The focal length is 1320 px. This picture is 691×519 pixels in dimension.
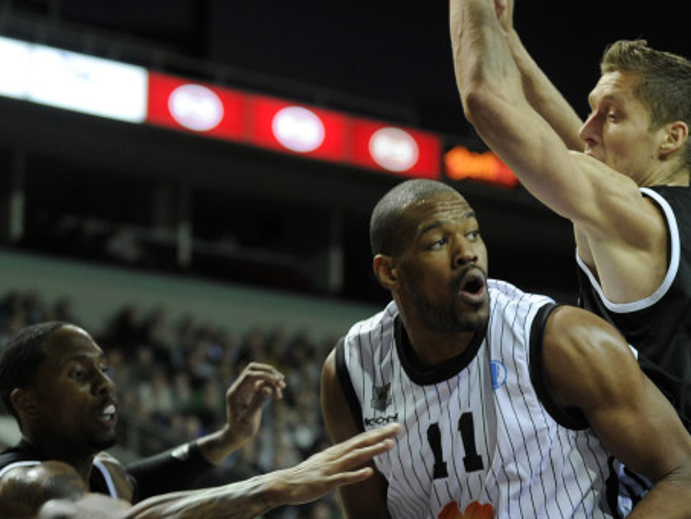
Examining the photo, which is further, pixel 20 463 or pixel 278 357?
pixel 278 357

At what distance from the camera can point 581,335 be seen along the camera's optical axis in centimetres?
363

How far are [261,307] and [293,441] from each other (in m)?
7.86

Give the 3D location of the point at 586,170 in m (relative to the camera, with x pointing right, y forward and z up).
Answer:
(0.70, 3.81, 0.26)

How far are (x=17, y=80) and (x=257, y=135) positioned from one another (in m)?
4.38

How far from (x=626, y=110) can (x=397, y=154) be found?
65.8ft

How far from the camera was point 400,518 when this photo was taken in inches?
166

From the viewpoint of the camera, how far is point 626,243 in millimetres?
3877

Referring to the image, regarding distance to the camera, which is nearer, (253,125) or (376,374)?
(376,374)

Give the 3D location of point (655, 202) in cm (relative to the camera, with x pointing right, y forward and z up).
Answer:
(93, 393, 17)

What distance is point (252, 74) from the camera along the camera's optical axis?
2453cm

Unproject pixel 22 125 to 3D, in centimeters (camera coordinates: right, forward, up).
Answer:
(-526, 2187, 217)

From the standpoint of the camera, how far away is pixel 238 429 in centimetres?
540

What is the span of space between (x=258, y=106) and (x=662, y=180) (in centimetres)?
1922

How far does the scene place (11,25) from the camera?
21087 millimetres

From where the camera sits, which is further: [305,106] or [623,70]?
[305,106]

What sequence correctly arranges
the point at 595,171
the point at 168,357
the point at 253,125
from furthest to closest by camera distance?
1. the point at 253,125
2. the point at 168,357
3. the point at 595,171

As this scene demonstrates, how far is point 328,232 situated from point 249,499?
23.8 metres

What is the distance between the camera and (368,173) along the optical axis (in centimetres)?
2412

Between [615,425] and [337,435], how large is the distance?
1.12 metres

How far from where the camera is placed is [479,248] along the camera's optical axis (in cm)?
381

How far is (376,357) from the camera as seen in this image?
4.12 m

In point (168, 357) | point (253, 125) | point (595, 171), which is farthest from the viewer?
point (253, 125)
